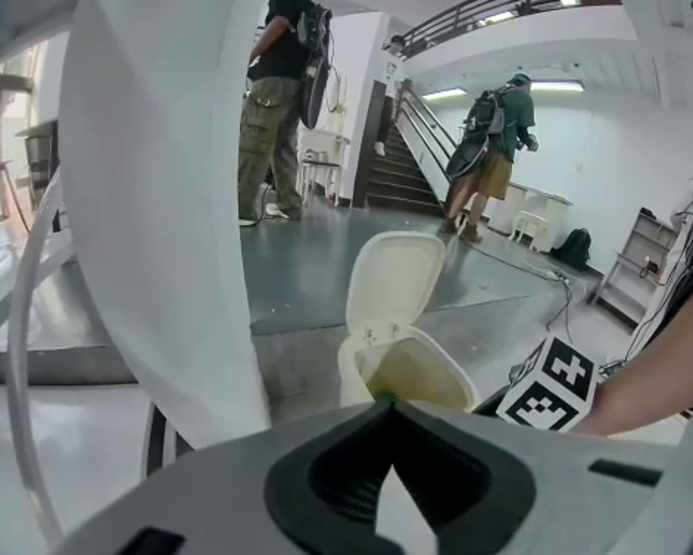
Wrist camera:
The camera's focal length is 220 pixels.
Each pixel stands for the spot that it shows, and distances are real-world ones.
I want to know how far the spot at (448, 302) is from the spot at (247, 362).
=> 72.8cm.
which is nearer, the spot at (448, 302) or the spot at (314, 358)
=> The spot at (314, 358).
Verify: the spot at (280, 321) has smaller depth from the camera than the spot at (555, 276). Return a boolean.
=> True
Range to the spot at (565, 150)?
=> 201.1cm.
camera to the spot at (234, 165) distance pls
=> 42.4cm.
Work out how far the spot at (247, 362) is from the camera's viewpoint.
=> 49.8cm.
